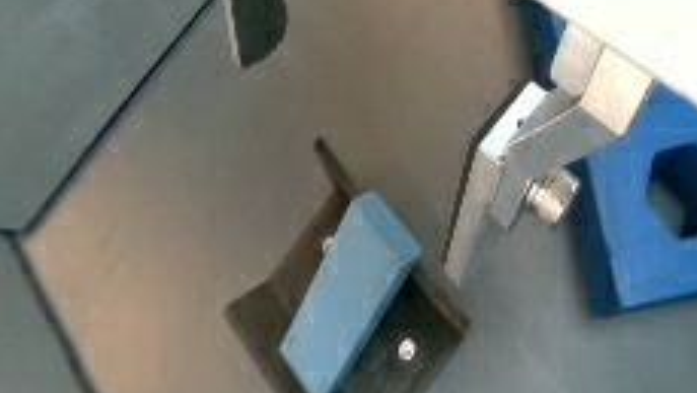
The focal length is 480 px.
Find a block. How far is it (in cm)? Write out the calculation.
Location: (372, 254)
Edges: (314, 280), (380, 320)
Span in the image = √((380 - 314)² + (320 - 280)²) = 77 px
Actual span ≈ 4.3 cm
Distance = focal length · actual span / span in the image = 480 · 4.3 / 77 = 26.8 cm
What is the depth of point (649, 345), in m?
0.296
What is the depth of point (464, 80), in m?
0.353
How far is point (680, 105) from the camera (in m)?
0.271
